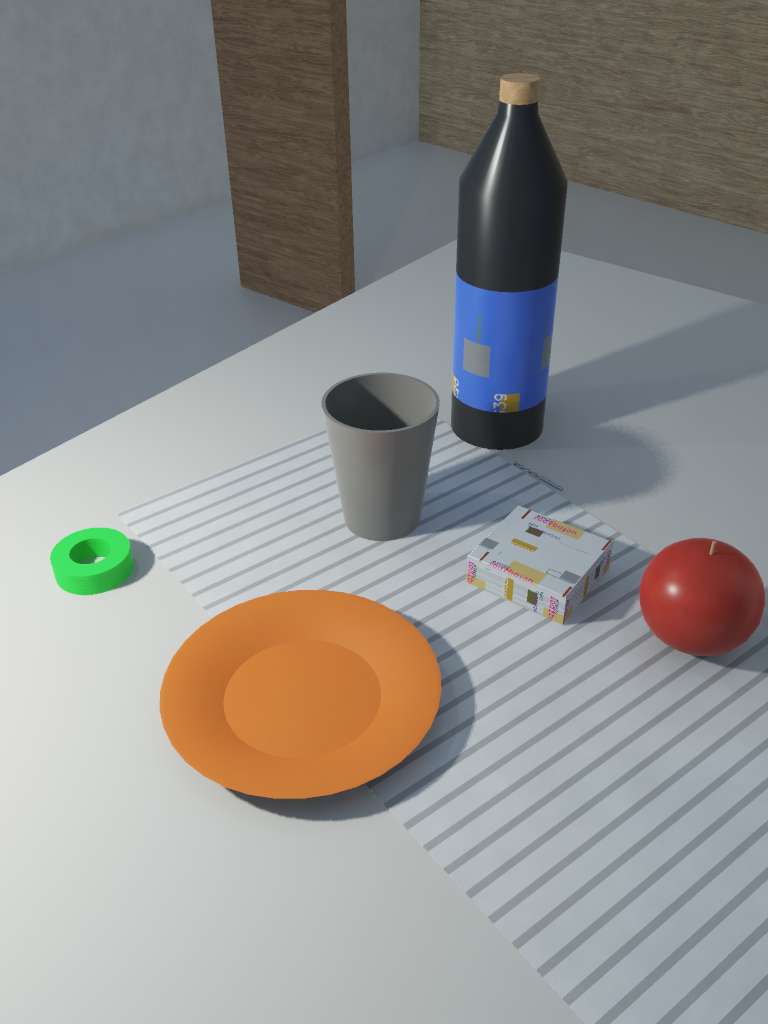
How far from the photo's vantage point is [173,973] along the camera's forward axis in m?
0.505

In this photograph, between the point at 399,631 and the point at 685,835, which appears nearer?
the point at 685,835

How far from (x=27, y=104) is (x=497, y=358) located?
109.70 inches

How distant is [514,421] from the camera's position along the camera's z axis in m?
0.880

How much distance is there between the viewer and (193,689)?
647mm

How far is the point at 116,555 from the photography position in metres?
0.751

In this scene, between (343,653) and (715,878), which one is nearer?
(715,878)

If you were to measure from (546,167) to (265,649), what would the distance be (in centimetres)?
42.9

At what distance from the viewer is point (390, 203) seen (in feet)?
12.253

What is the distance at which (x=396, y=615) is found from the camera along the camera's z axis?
695mm

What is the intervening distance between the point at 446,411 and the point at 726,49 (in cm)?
293.2

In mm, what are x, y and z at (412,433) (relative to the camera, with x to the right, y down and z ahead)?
(21, -58, 722)

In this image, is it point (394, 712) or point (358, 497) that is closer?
point (394, 712)

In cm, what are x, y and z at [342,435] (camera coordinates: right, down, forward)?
(-3.1, -5.7, 72.7)

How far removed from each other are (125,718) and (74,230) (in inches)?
120.81

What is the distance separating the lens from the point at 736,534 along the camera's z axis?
794 millimetres

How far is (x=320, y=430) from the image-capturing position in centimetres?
92.9

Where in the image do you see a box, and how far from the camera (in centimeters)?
[539, 563], 72.3 centimeters
